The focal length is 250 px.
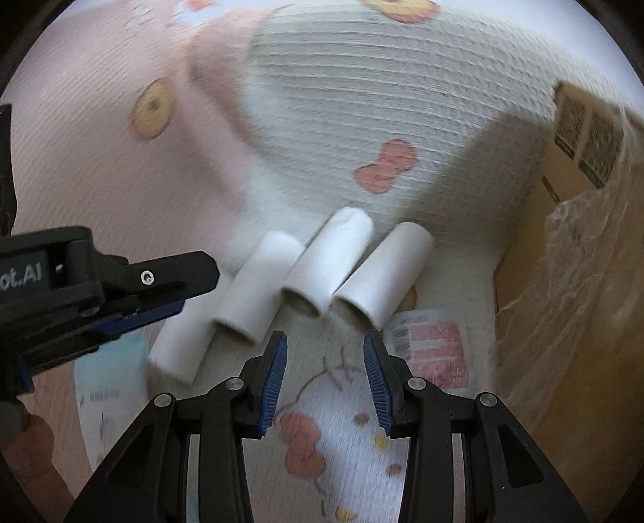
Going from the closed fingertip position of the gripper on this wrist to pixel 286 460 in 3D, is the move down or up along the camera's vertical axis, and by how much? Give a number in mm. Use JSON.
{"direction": "down", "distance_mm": 88}

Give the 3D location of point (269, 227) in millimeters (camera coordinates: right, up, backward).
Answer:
(-53, 42, -232)

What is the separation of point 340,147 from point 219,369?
0.195m

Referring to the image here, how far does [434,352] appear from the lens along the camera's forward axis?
145 millimetres

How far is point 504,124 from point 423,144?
0.212 ft

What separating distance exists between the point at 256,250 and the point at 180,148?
0.131 m

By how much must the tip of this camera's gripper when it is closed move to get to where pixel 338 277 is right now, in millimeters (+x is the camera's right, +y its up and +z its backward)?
(9, 31, -45)

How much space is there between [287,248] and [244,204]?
0.072m

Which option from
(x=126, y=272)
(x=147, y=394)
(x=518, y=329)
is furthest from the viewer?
(x=147, y=394)

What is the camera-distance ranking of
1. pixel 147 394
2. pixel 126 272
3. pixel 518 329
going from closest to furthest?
1. pixel 126 272
2. pixel 518 329
3. pixel 147 394

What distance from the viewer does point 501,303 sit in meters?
0.166

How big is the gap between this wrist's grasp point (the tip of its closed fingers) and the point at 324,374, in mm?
53

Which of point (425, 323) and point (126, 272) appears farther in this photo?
point (425, 323)

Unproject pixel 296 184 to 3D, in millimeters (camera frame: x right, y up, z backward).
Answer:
(-24, 75, -207)

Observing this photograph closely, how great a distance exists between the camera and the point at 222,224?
0.228 meters

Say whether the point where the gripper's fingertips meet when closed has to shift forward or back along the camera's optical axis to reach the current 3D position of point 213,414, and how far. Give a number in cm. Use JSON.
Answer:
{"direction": "back", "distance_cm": 7.1}

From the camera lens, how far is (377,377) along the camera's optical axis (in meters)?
0.091

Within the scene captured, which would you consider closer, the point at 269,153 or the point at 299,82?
the point at 299,82

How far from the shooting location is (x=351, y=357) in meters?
0.171

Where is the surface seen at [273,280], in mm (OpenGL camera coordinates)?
(-37, -8, -181)

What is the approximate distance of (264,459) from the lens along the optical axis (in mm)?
125

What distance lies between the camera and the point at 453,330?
0.516 ft

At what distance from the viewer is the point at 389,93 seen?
130 millimetres

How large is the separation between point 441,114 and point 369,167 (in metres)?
0.070

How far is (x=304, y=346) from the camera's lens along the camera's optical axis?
182 millimetres

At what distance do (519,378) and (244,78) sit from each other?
284mm
